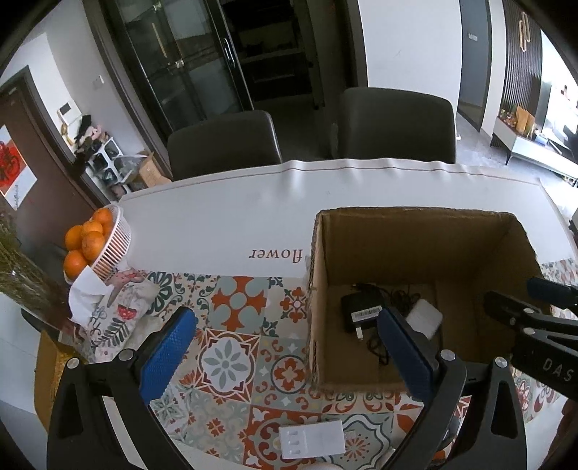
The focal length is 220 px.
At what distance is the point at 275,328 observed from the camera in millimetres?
295

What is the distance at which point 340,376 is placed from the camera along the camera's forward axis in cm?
23.2

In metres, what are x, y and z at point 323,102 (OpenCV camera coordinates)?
(0.250, -0.974, 1.266)

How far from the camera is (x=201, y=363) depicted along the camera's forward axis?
28.0 centimetres

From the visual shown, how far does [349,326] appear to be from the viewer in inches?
9.85

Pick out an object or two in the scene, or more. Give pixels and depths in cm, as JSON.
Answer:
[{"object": "white table", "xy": [235, 216], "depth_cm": 43.9}, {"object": "patterned tile mat", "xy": [231, 307], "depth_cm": 32.6}]

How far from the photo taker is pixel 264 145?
526 mm

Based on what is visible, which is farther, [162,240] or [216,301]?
[162,240]

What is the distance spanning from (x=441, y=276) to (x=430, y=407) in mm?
276

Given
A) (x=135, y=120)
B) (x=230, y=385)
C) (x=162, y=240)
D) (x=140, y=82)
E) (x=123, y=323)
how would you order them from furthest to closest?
(x=135, y=120)
(x=140, y=82)
(x=162, y=240)
(x=123, y=323)
(x=230, y=385)

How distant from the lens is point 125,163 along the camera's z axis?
4.342ft

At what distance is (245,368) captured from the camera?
26.8cm

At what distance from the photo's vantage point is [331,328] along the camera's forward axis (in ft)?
0.882

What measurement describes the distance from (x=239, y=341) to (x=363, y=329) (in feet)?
0.560

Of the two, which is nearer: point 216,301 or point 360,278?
point 360,278

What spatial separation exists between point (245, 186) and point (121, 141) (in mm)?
1650

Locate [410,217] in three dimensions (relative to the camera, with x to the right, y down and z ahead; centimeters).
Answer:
(11.2, -2.6, 17.8)

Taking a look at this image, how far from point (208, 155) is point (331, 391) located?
2.056 feet
